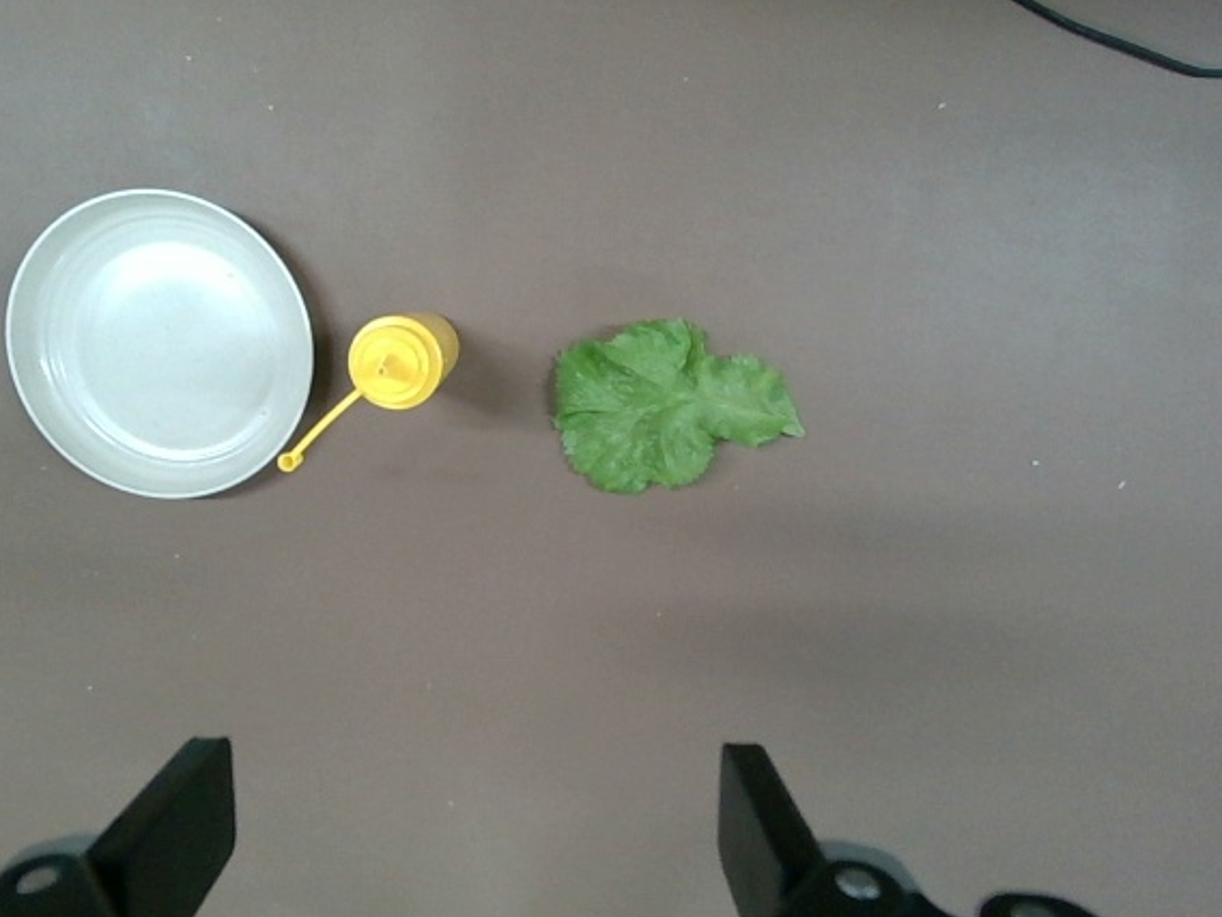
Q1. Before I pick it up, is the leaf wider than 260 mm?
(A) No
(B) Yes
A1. (A) No

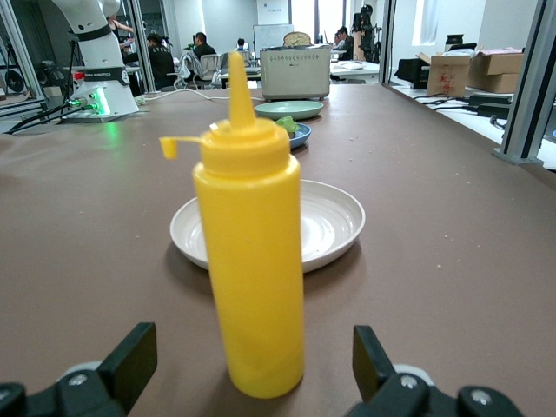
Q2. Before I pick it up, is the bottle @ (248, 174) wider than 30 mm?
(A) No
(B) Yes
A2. (B) Yes

